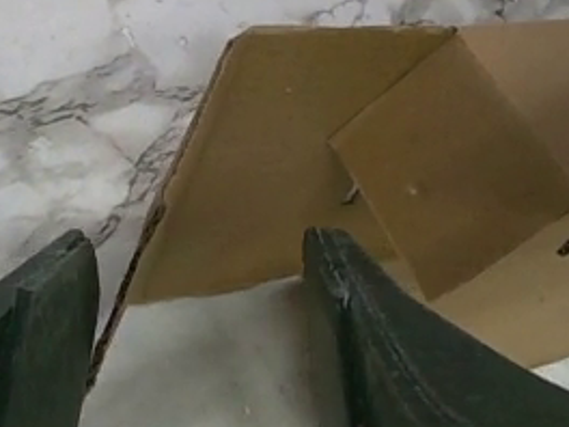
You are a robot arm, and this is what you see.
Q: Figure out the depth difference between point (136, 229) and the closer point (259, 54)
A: Point (136, 229) is 2.4 inches farther back.
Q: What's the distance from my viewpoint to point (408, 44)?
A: Roughly 7.1 inches from the viewpoint.
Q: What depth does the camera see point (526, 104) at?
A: Somewhere near 7.1 inches.
